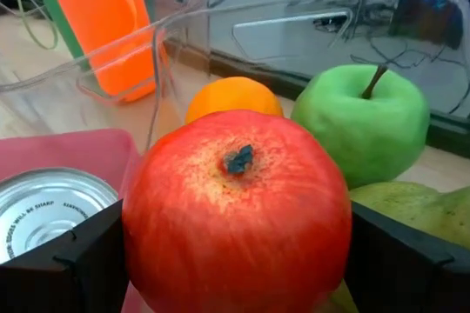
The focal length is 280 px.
Input: Could you tell me how far to the left or right the green apple is from the fingers in meters? Tell me briefly.
Output: From here, 0.074 m to the right.
Input: what's the forward distance to the green apple from the fingertips along the tool axis
In meters, please. Tell me briefly.
Output: Approximately 0.054 m.
Input: how far are the fingertips from the red pomegranate in meters? Answer in a sentence.
Output: It measures 0.043 m.
